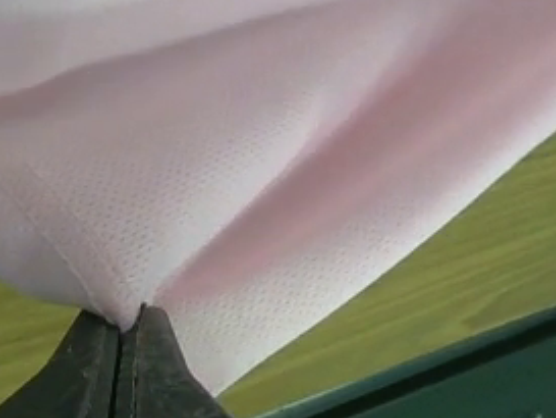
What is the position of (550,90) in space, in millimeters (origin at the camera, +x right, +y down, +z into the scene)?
(81, -35, 254)

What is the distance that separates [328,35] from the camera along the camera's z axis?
205 mm

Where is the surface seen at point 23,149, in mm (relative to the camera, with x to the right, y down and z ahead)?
(-52, -12, 159)

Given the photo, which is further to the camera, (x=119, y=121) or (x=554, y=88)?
(x=554, y=88)

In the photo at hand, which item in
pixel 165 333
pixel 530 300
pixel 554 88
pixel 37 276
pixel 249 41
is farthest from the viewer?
pixel 530 300

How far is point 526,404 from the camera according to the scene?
0.487 meters

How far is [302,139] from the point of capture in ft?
0.620

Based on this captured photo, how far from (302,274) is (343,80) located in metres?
0.052

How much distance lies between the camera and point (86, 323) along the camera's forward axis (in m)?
0.124

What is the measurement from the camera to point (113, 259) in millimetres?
146

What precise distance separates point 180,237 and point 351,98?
0.067 m

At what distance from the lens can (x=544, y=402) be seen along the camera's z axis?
1.635ft

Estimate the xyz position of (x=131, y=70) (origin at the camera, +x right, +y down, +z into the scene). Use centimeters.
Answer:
(-3.3, -3.1, 17.9)

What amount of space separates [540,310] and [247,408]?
0.170 meters

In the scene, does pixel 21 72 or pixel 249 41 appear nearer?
pixel 21 72

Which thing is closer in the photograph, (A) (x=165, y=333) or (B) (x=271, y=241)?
(A) (x=165, y=333)

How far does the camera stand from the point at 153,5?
17.9 cm

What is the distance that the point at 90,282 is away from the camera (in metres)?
0.142

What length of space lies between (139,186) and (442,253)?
0.650 ft

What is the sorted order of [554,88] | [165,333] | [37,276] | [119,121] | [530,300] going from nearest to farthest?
[165,333] → [37,276] → [119,121] → [554,88] → [530,300]

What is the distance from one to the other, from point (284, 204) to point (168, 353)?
81mm

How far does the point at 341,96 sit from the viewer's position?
202 millimetres

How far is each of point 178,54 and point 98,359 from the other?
97 mm
